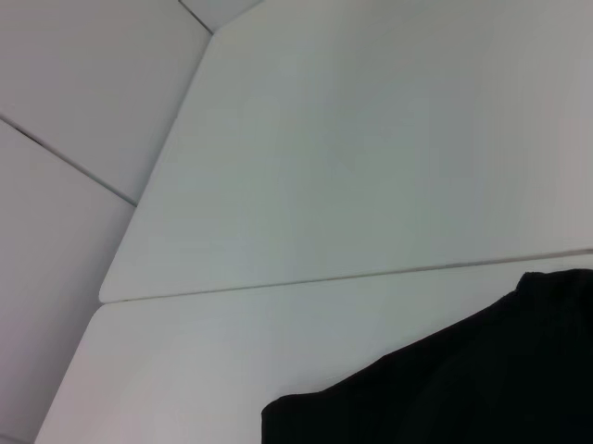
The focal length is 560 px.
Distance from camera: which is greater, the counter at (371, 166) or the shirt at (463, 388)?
The counter.
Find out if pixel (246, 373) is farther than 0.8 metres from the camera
No.
